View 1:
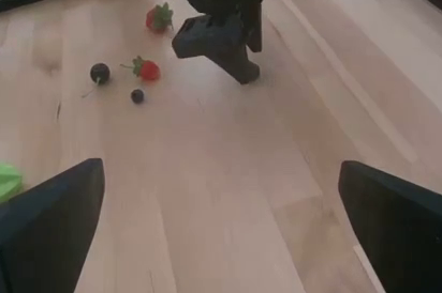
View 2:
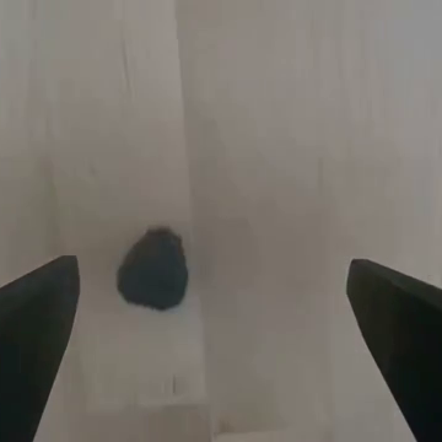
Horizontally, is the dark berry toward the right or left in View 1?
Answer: Left
